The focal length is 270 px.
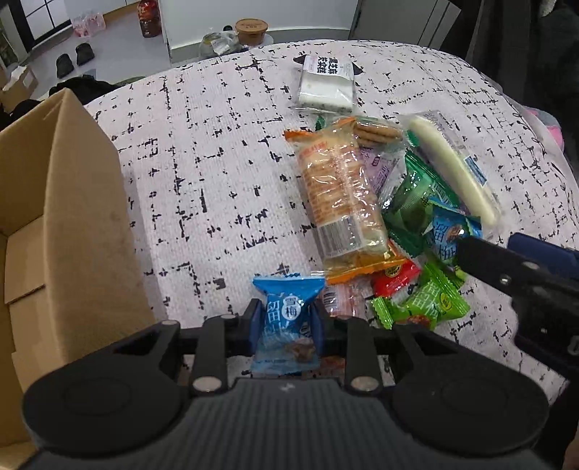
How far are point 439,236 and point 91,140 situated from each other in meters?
0.230

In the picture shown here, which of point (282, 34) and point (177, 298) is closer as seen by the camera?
point (177, 298)

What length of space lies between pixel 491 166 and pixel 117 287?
1.076ft

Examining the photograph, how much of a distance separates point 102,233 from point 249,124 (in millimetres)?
155

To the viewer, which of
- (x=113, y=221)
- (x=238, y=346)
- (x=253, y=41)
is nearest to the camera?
(x=238, y=346)

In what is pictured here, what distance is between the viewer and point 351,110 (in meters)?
0.217

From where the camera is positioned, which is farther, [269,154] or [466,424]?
[269,154]

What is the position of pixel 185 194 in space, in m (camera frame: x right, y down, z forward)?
(-0.078, -0.036, 0.195)

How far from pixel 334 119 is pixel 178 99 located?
159 millimetres

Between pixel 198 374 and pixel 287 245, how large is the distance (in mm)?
127

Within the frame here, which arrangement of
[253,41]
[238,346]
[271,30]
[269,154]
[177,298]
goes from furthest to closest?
[271,30] > [253,41] > [269,154] > [177,298] > [238,346]

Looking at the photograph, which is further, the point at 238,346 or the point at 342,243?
the point at 342,243

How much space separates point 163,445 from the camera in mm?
37

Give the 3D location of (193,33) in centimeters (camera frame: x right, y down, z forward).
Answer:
(-41.9, -94.5, 89.2)

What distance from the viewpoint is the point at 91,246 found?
0.348 ft

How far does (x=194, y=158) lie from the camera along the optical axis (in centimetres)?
20.8

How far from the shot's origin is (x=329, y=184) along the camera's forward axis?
0.158 m

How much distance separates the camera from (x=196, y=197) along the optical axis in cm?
19.5

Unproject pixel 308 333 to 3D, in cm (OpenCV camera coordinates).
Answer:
(1.1, 4.8, 13.3)

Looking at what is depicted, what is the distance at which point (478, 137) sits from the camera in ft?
0.698

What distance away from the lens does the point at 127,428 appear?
0.125 ft

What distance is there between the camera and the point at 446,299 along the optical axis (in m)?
0.149

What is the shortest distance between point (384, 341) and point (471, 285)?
142mm
